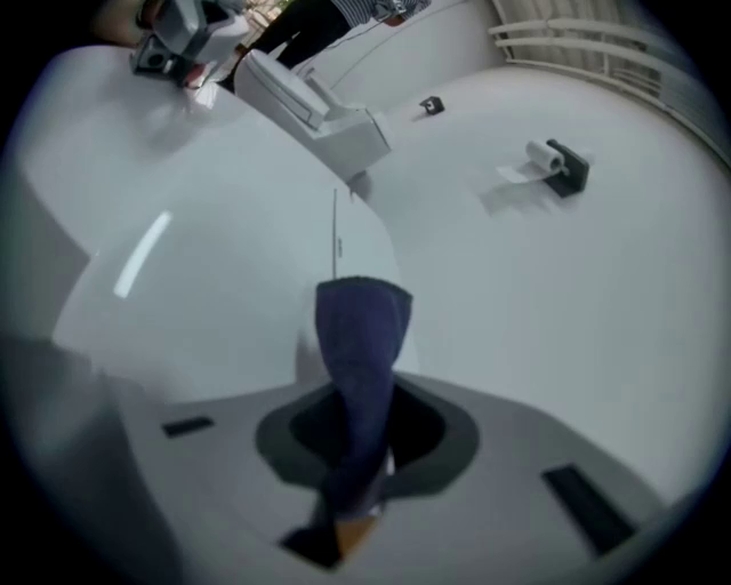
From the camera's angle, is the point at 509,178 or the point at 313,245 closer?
the point at 313,245

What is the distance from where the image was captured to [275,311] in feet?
0.399

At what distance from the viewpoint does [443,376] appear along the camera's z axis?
34.1 centimetres

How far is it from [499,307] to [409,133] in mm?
1285

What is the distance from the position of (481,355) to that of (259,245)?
0.417m

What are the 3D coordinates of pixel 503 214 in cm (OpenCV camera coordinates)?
(38.5, -21.1, 39.7)

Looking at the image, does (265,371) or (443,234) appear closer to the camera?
(265,371)

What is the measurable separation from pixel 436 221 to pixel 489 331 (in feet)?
1.231

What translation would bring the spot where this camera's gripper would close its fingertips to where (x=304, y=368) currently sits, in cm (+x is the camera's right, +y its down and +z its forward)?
(-4.2, 0.9, 1.7)

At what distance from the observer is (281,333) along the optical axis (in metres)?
0.119

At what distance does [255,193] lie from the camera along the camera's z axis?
135 mm

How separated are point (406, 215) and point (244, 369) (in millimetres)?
660

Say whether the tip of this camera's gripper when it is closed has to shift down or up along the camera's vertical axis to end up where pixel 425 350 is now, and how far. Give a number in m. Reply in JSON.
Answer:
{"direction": "down", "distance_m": 0.095}

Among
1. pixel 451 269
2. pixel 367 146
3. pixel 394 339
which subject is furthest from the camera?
pixel 367 146

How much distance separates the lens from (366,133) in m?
0.531

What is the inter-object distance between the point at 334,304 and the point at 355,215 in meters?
0.247

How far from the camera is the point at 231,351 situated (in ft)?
0.281

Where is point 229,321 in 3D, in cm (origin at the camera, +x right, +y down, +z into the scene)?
(-8.7, 2.1, 9.1)

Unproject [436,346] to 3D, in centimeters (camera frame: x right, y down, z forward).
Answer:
(16.1, 13.7, 37.8)

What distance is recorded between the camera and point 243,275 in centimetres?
10.8

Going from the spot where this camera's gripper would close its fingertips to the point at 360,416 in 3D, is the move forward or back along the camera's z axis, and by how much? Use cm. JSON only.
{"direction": "back", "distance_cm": 3.6}

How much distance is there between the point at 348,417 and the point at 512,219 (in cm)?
56.5

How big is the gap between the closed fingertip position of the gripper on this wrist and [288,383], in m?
0.052

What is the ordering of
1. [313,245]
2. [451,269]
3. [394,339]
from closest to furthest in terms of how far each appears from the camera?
[394,339] < [313,245] < [451,269]

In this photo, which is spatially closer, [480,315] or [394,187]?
[480,315]

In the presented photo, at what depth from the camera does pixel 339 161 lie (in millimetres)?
607

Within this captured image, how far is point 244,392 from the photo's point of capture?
0.083 m
